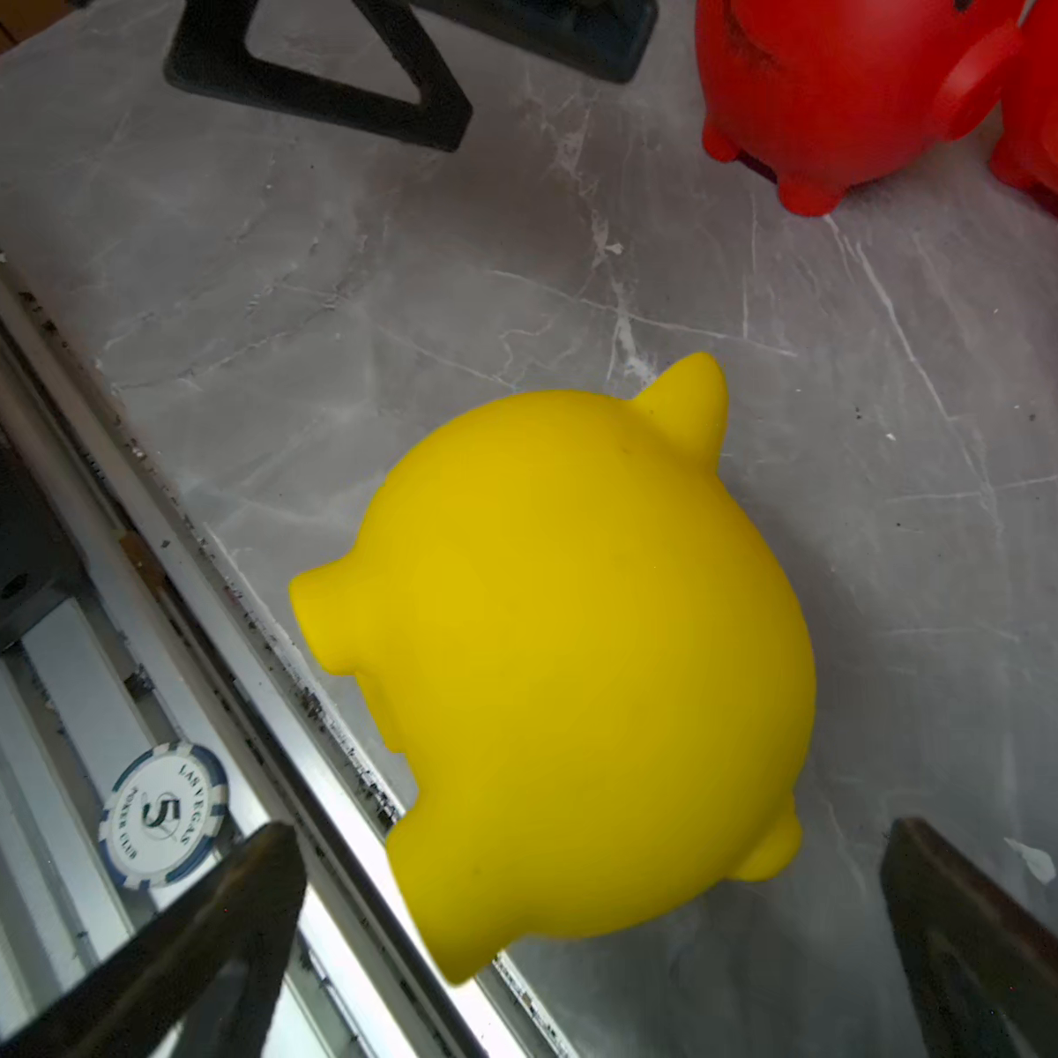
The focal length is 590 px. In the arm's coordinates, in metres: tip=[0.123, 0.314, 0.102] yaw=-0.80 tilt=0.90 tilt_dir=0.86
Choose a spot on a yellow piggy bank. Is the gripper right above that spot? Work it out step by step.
Yellow piggy bank: pixel (561, 619)
Going straight down, the gripper lands at: (600, 853)
Gap right in the image ≈ -0.006 m
Gap up in the image ≈ 0.034 m
Image right, in the arm's axes = (cos(yaw), sin(yaw)) = (cos(-0.80), sin(-0.80)) = (0.697, -0.717)
Image up, in the arm's axes = (-sin(yaw), cos(yaw)) = (0.717, 0.697)
Move = gap right × image right + gap up × image up = -0.006 × (0.697, -0.717) + 0.034 × (0.717, 0.697) = (0.020, 0.028) m
Target = tip + move = (0.123, 0.314) + (0.020, 0.028) = (0.143, 0.342) m
Distance to move = √(0.020² + 0.028²) = 0.034 m
Lined up (within 0.02 m)? 0.034 ≥ 0.02, so no
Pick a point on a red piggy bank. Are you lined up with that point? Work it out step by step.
Red piggy bank: pixel (837, 82)
Going straight down, the gripper lands at: (600, 853)
Gap right in the image ≈ 0.077 m
Gap up in the image ≈ 0.214 m
Image right, in the arm's axes = (cos(yaw), sin(yaw)) = (cos(-0.80), sin(-0.80)) = (0.697, -0.717)
Image up, in the arm's axes = (-sin(yaw), cos(yaw)) = (0.717, 0.697)
Move = gap right × image right + gap up × image up = 0.077 × (0.697, -0.717) + 0.214 × (0.717, 0.697) = (0.207, 0.094) m
Target = tip + move = (0.123, 0.314) + (0.207, 0.094) = (0.330, 0.408) m
Distance to move = √(0.207² + 0.094²) = 0.227 m
Lined up (within 0.02 m)? 0.227 ≥ 0.02, so no
